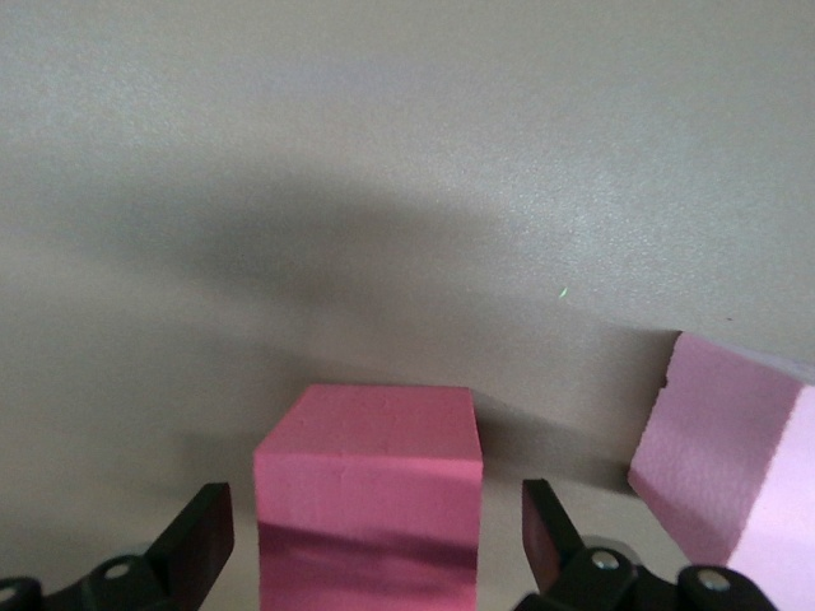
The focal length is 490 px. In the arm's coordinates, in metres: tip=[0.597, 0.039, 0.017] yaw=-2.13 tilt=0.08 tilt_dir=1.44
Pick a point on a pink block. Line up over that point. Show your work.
Pink block: pixel (737, 472)
Spot straight below the gripper: (378, 486)
Error right in the picture ≈ 0.097 m
Error up in the picture ≈ 0.022 m
Picture right, in the arm's axes = (cos(yaw), sin(yaw)) = (cos(-2.13), sin(-2.13)) = (-0.531, -0.848)
Picture up, in the arm's axes = (-sin(yaw), cos(yaw)) = (0.848, -0.531)
Move = error right · picture right + error up · picture up = 0.097 · (-0.531, -0.848) + 0.022 · (0.848, -0.531) = (-0.033, -0.094) m
New position = tip + move = (0.597, 0.039) + (-0.033, -0.094) = (0.564, -0.055) m
Length of the move = √((-0.033)² + (-0.094)²) = 0.100 m
Lined up before the move (within 0.02 m)? 0.100 ≥ 0.02, so no
